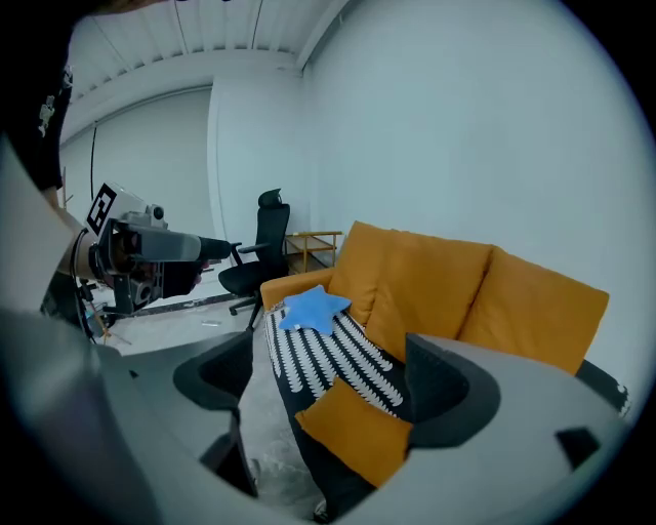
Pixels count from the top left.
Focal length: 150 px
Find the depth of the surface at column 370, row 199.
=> 85.8 centimeters.
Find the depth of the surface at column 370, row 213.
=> 87.9 centimeters.
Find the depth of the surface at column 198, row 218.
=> 136.2 centimeters.
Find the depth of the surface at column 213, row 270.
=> 147.7 centimeters.
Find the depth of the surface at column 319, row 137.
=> 124.5 centimeters.
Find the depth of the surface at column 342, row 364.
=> 52.9 centimeters.
